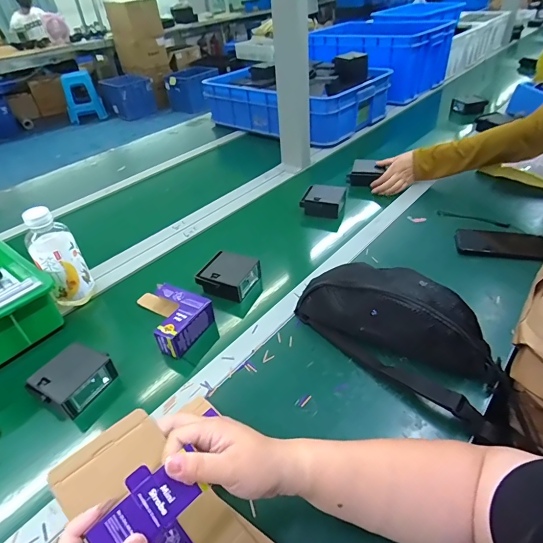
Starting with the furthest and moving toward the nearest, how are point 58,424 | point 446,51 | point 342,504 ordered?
1. point 446,51
2. point 58,424
3. point 342,504

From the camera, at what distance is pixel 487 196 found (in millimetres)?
876

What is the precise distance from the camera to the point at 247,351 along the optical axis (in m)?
0.575

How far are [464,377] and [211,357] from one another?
365mm

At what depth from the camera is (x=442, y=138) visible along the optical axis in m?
1.517

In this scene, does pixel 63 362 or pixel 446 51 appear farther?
pixel 446 51

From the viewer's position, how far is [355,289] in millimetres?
542

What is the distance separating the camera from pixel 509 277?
689mm

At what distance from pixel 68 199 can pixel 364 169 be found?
0.880m

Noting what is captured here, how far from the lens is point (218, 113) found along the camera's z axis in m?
1.427

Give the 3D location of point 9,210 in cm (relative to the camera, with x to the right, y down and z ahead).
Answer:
(-71.7, -16.6, 102.6)

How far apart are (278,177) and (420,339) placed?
2.237ft

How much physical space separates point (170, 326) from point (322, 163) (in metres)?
1.037

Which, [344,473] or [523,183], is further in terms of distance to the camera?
[523,183]

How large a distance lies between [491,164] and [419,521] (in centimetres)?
84.6

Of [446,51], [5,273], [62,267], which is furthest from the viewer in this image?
[446,51]

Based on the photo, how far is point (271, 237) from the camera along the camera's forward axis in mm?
1429

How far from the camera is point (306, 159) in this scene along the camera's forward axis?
1.077 m

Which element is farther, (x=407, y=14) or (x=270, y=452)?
(x=407, y=14)

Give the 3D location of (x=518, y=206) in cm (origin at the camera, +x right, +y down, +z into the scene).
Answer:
(56.0, -14.8, 85.5)

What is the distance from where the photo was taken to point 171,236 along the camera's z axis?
0.864 meters

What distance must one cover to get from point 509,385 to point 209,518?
396 mm

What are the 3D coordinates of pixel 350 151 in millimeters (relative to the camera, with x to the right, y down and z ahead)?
(298, -453, 1424)
